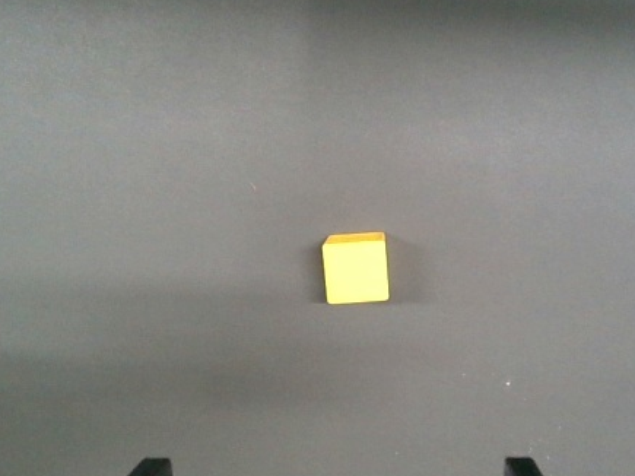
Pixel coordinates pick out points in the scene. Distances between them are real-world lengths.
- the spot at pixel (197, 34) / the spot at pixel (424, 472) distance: 442 mm
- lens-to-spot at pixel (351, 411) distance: 520 mm
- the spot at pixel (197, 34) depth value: 487 mm
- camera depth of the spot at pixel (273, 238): 504 mm
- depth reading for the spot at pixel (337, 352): 513 mm
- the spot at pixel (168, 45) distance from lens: 491 mm
